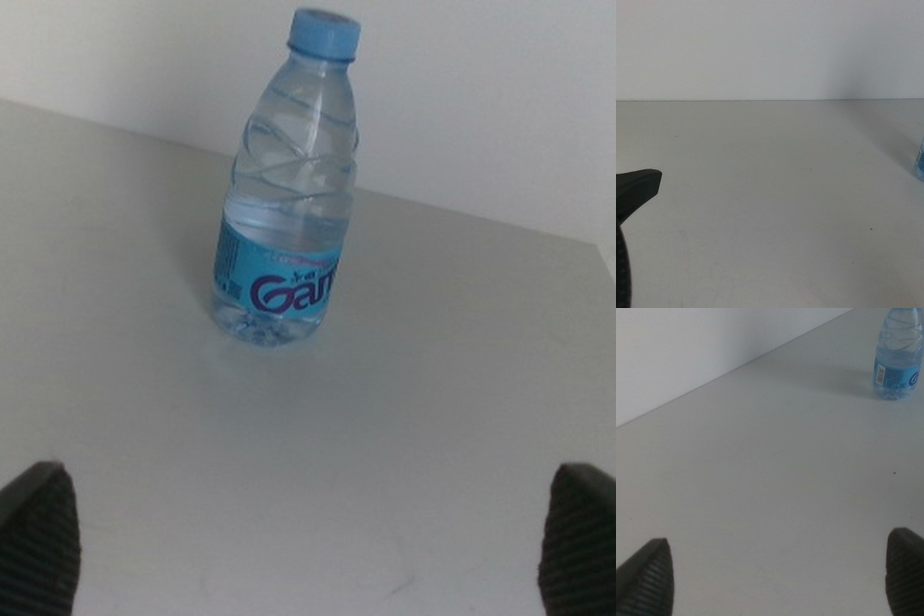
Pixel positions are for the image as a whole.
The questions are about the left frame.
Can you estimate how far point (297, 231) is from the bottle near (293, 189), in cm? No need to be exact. I'd say 2 cm.
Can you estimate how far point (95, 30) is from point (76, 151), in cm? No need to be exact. I'd say 9 cm.
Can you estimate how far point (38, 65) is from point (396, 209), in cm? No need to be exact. I'd say 31 cm.
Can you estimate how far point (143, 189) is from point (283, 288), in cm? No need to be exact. I'd say 22 cm.
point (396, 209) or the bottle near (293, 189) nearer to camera I'd say the bottle near (293, 189).
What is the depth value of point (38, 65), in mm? Somewhere near 606 mm.
